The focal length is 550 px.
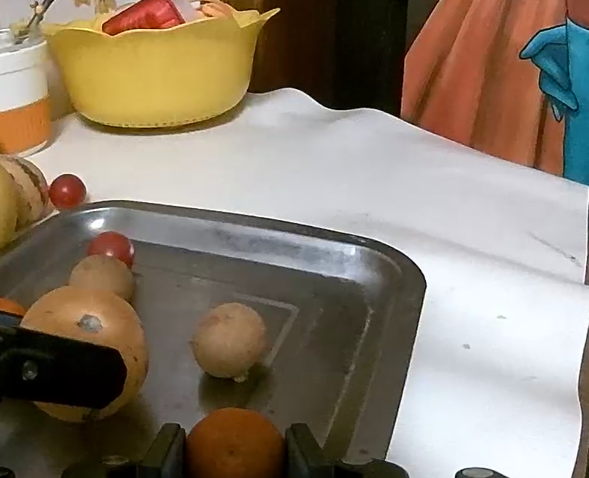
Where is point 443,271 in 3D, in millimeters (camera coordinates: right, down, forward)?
(77, 16, 279)

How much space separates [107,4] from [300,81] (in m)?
0.305

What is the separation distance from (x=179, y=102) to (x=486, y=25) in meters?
0.449

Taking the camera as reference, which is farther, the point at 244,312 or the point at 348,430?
the point at 244,312

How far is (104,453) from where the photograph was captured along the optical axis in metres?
0.167

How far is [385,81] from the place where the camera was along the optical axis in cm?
76.6

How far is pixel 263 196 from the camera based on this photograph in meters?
0.365

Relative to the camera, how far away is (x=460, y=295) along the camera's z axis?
26.3cm

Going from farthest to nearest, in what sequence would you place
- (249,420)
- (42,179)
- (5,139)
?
(5,139) > (42,179) > (249,420)

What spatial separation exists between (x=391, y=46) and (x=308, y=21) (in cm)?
13.5

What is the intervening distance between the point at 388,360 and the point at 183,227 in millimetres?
143

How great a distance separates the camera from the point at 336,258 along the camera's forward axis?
273mm

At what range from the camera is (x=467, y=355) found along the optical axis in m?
0.226

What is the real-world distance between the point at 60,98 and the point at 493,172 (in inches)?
16.02

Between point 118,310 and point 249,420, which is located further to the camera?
point 118,310

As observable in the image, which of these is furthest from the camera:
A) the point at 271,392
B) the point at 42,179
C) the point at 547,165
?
the point at 547,165

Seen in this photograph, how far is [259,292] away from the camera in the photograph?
257 millimetres

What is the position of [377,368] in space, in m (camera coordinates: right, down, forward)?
(0.030, 0.045, 0.193)

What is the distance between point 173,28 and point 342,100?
17.59 inches

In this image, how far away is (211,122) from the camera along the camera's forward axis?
0.509 m

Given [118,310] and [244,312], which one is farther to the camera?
[244,312]

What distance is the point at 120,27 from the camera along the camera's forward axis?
45.3 cm

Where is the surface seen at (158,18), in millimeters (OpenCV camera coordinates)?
(-105, -182, 420)
